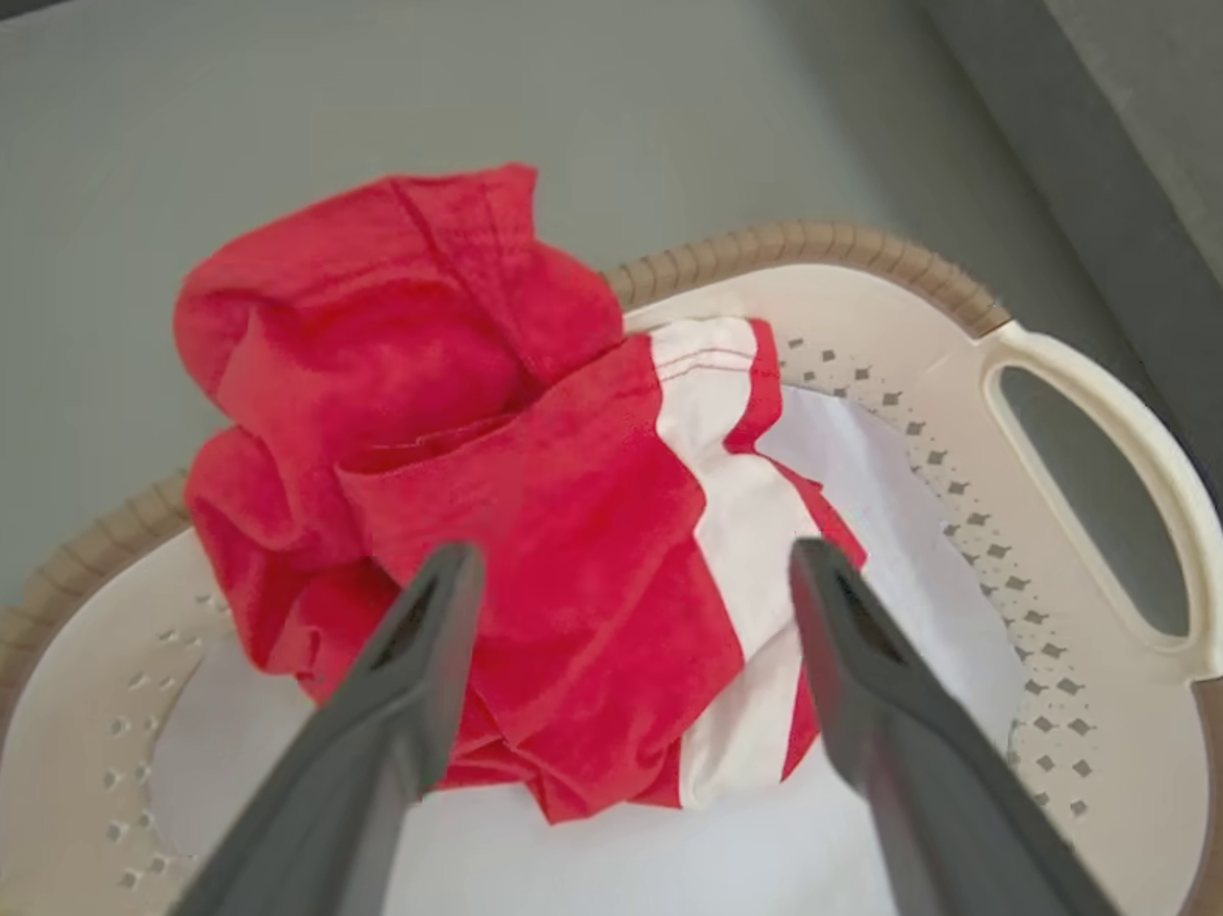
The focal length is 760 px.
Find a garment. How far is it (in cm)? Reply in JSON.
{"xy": [452, 408], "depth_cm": 17.7}
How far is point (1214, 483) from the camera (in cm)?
36.4
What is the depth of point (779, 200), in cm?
39.0
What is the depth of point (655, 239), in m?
0.372
